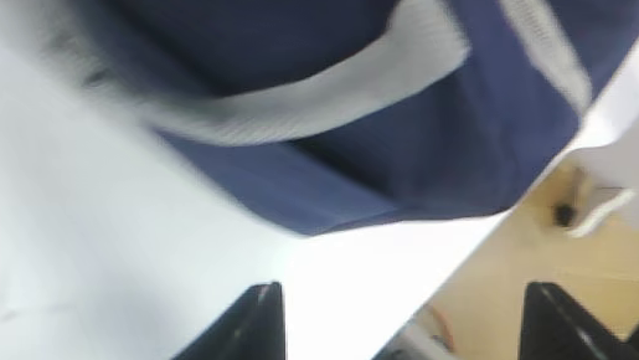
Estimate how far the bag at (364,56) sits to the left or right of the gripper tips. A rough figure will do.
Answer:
Left by 0.01 meters
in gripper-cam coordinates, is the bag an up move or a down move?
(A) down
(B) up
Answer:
(B)
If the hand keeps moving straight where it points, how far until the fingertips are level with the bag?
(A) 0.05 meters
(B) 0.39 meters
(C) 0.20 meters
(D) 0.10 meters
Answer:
(A)
